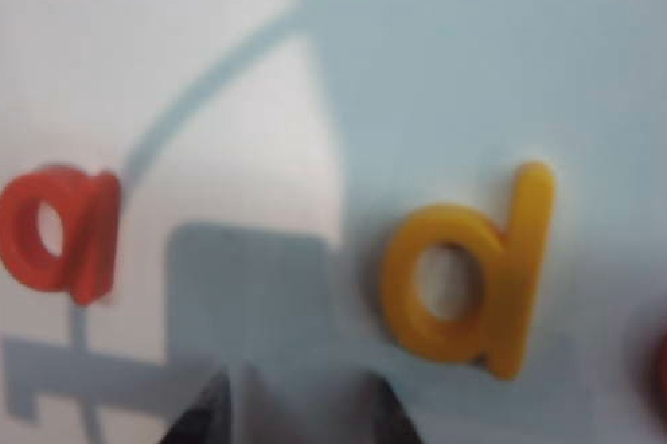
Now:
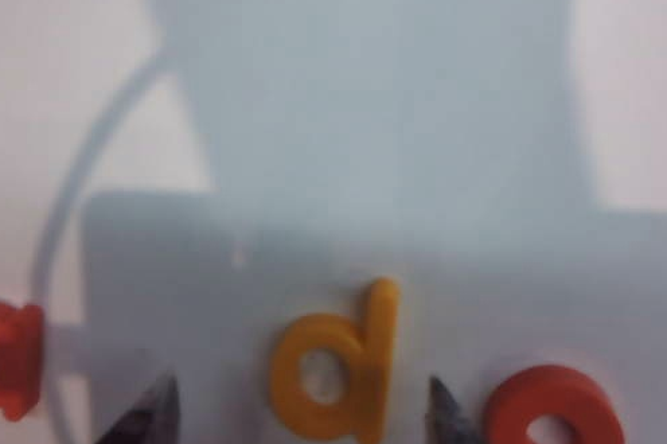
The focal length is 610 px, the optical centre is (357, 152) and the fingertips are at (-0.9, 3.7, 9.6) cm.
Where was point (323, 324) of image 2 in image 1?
[453, 215]
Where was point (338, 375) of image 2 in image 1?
[468, 283]
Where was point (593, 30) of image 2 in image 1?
out of view
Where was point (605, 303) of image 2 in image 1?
out of view
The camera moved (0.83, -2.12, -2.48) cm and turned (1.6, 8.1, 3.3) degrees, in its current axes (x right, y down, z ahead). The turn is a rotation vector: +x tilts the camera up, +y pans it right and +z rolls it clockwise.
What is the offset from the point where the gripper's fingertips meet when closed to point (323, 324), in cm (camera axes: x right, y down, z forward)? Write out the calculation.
In image 1: (453, 215)
Lens distortion: small
Corrected for the turn = (453, 215) rotated by (-1.6, -8.1, -3.3) degrees = (370, 228)
Shift in y = 228 - 324 = -96 px
Pixels from centre = 228 - 152 = 76 px
Depth = (focal length * move down - pixels from centre * move ahead) / shift = (610 * (-2.12) - 76 * (-2.48)) / (-96) = (-1293.2 - (-188.48)) / (-96) = -1104.72 / (-96) = 11.5 cm
Right of the camera = (x - centre x) * depth / focal length = (323 - 357) * 11.5 / 610 = -0.6 cm
Down from the camera = (y - centre y) * depth / focal length = (324 - 152) * 11.5 / 610 = 3.2 cm
From the fingertips = (right, down, depth) - fingertips = (-0.6, 3.2, 11.5) - (-0.9, 3.7, 9.6) = (0.3, -0.5, 1.9) cm
Between the fingers? no
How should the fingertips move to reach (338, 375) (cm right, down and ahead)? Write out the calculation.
In image 1: (468, 283)
Lens distortion: small
Corrected for the turn = (468, 283) rotated by (-1.6, -8.1, -3.3) degrees = (389, 295)
Shift in y = 295 - 375 = -80 px
Pixels from centre = 295 - 152 = 143 px
Depth = (focal length * move down - pixels from centre * move ahead) / shift = (610 * (-2.12) - 143 * (-2.48)) / (-80) = (-1293.2 - (-354.64)) / (-80) = -938.56 / (-80) = 11.7 cm
Right of the camera = (x - centre x) * depth / focal length = (338 - 357) * 11.7 / 610 = -0.4 cm
Down from the camera = (y - centre y) * depth / focal length = (375 - 152) * 11.7 / 610 = 4.3 cm
From the fingertips = (right, down, depth) - fingertips = (-0.4, 4.3, 11.7) - (-0.9, 3.7, 9.6) = (0.5, 0.6, 2.1) cm
Between the fingers? no
